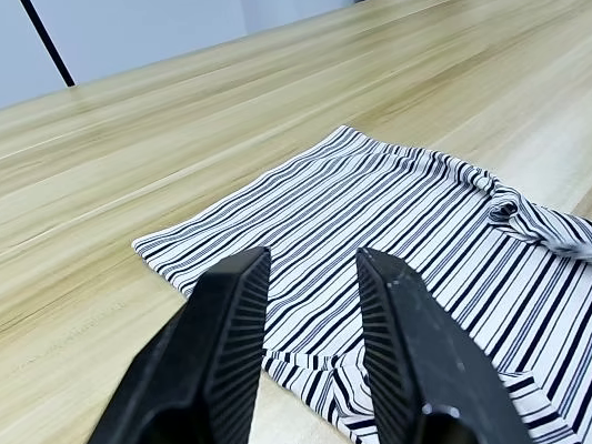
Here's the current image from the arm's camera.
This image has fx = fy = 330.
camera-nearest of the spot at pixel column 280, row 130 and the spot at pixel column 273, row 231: the spot at pixel column 273, row 231
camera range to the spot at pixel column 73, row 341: 259mm
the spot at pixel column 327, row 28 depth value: 908mm
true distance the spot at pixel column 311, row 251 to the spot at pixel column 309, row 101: 340mm
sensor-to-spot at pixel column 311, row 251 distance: 294mm
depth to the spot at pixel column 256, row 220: 339mm
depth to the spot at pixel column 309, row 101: 553mm
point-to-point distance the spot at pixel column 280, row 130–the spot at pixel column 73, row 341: 347mm
